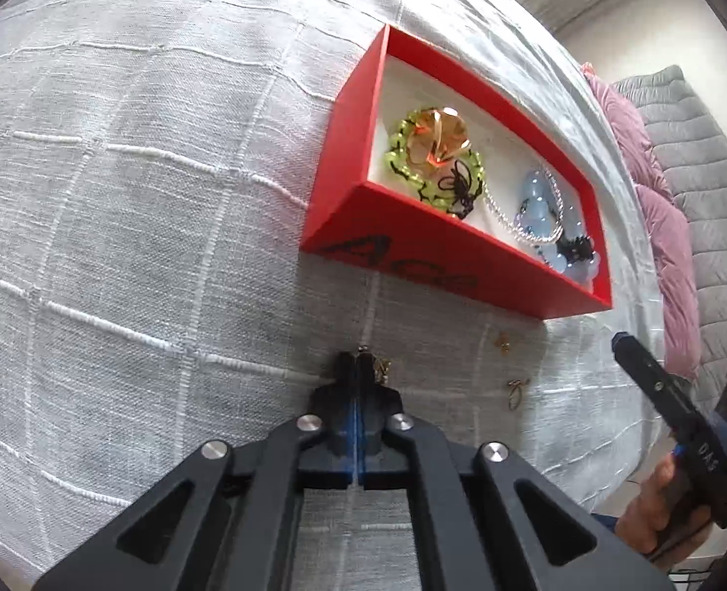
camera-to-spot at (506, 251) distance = 9.5 cm
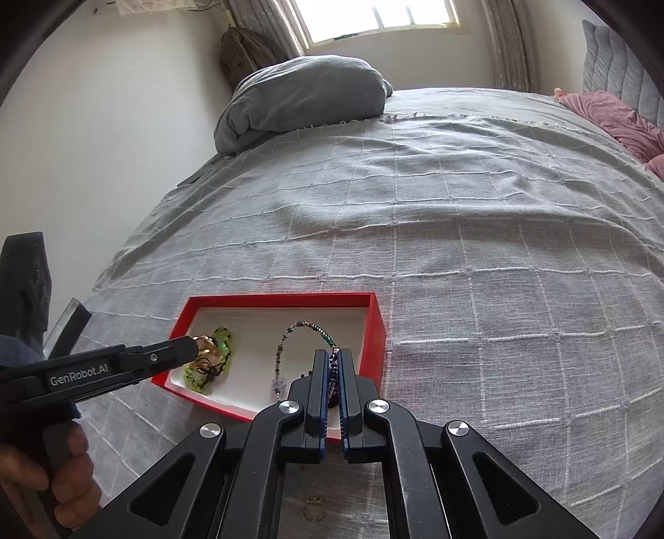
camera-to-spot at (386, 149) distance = 43.7 cm
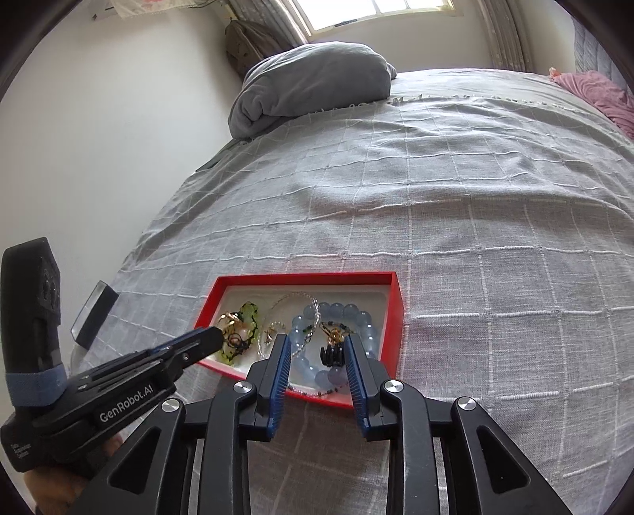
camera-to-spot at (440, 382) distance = 15.3 cm
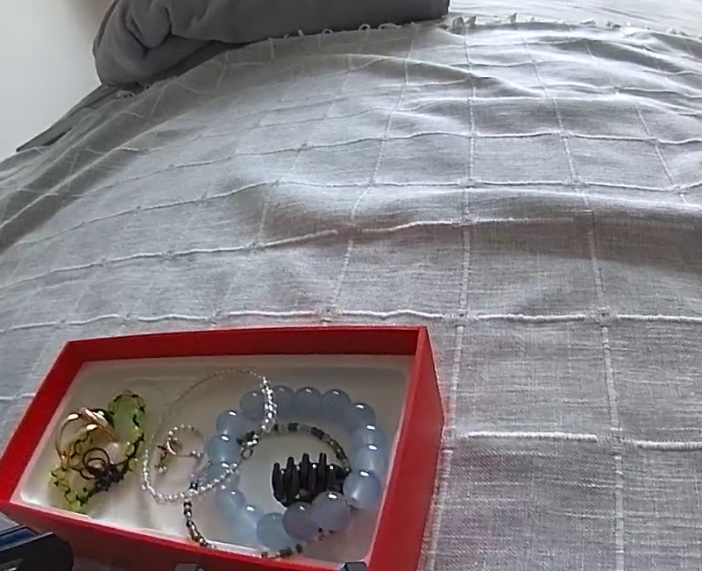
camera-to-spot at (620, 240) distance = 28.2 cm
